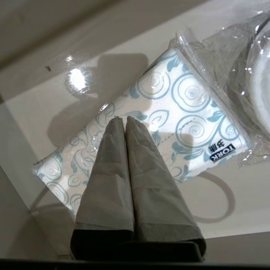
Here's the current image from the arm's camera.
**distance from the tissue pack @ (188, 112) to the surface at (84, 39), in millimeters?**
118 mm

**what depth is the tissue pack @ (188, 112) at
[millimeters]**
197 mm

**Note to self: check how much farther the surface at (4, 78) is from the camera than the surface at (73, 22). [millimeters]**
36 mm

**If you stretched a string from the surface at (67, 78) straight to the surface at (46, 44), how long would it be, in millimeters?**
38 mm

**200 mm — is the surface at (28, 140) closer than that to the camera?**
nope

